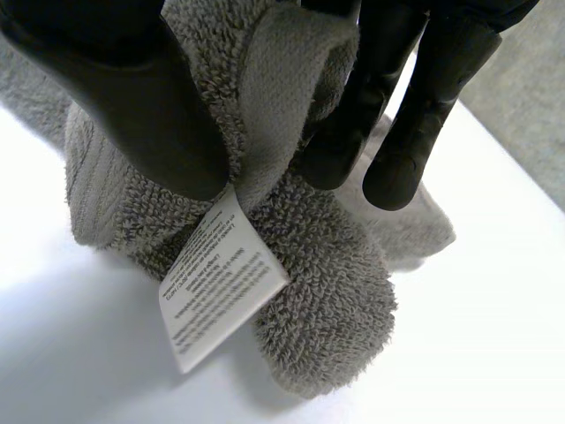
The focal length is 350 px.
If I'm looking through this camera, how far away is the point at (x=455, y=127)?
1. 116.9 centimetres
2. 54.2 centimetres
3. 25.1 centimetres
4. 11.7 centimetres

2

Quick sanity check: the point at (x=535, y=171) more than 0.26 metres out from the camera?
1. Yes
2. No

1

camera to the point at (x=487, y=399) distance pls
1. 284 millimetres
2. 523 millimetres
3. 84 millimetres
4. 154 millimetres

1

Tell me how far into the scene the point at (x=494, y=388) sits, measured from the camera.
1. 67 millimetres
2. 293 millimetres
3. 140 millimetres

2

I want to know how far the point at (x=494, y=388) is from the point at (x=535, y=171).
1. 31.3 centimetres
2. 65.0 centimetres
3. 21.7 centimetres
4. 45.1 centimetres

4

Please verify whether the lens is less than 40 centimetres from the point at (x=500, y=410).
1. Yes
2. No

1

